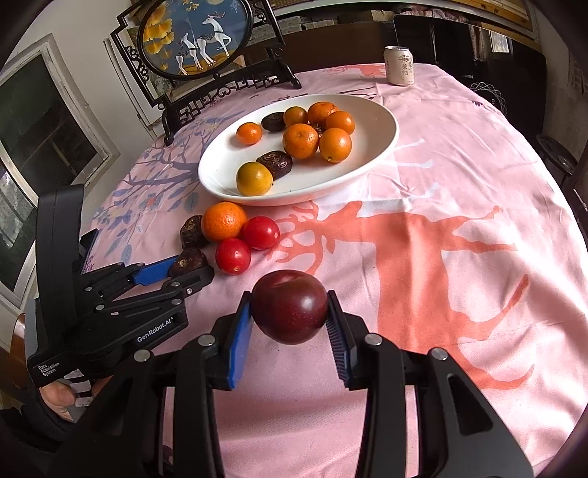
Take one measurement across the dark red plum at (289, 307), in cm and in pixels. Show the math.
Physical size ~ 3.9 cm
Edges: (289, 269), (289, 345)
Apparent size = 345 - 269 = 76 px
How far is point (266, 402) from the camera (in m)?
0.12
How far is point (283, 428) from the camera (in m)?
0.10
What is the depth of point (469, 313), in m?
0.11
